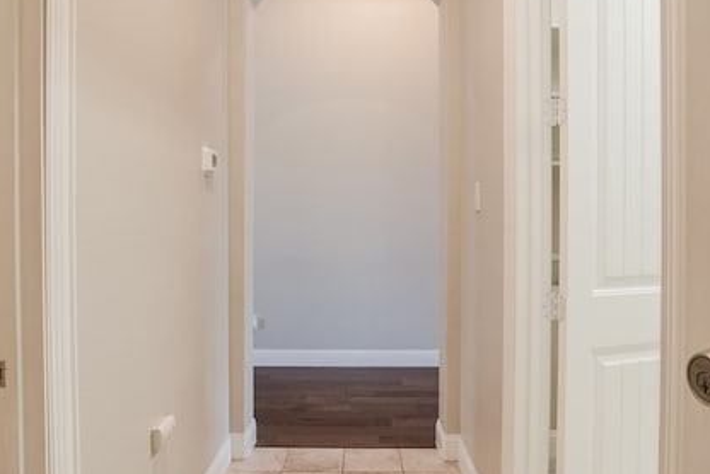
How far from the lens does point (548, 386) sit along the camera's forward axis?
5.48 feet

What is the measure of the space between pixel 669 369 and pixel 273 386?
11.1 feet

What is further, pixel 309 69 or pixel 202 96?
pixel 309 69

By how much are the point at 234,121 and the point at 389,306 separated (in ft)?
7.19

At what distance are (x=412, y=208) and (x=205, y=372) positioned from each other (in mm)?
2394

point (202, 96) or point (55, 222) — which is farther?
point (202, 96)

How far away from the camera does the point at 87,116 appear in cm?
120

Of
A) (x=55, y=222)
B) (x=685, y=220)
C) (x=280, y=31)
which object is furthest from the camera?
(x=280, y=31)

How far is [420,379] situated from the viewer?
3.91 metres

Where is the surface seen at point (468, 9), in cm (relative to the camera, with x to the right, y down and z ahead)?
(51, -104, 233)

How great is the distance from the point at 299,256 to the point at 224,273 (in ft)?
5.52

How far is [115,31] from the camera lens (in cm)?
134

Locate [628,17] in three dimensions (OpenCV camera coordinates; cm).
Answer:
(85, -68, 160)

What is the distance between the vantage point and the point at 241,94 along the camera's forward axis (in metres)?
2.54

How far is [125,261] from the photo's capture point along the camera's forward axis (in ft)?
4.62

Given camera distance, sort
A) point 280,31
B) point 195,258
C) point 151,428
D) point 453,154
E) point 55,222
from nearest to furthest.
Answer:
point 55,222
point 151,428
point 195,258
point 453,154
point 280,31

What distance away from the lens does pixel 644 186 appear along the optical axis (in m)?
1.64

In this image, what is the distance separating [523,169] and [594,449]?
89 cm

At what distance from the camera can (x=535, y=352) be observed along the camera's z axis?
1.64 metres

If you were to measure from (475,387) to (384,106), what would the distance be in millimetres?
2506

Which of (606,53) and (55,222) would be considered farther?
(606,53)

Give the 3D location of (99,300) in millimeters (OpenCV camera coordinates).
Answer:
(-644, 161, 1265)

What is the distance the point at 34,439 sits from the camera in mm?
1061
